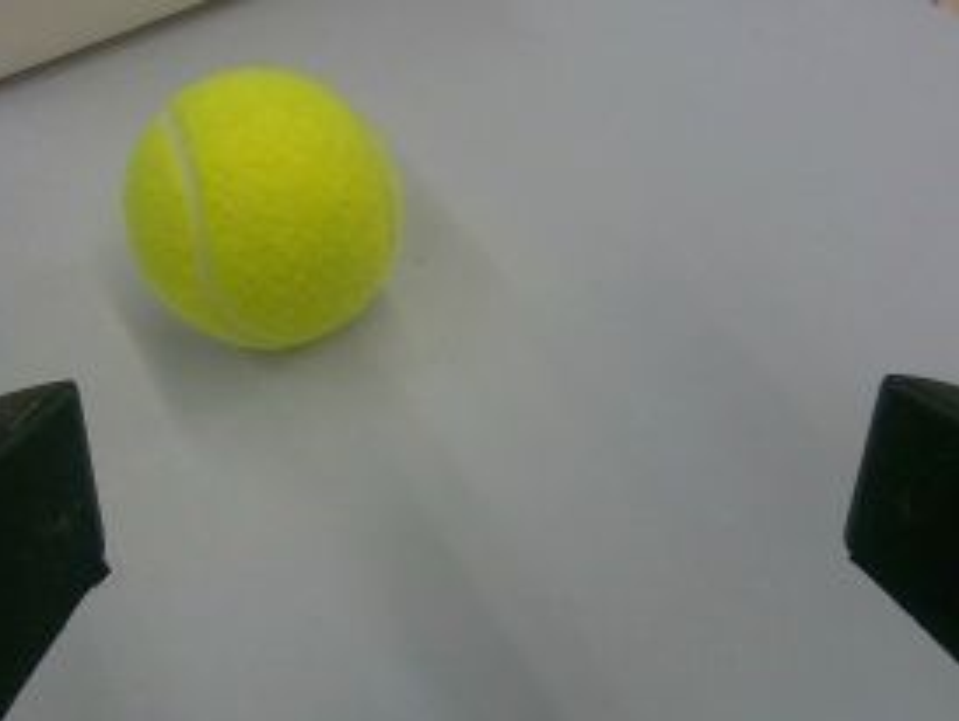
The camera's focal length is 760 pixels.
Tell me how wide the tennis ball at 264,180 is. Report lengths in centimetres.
I'd estimate 6 centimetres.
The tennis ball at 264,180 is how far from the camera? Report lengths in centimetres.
Maybe 16 centimetres.
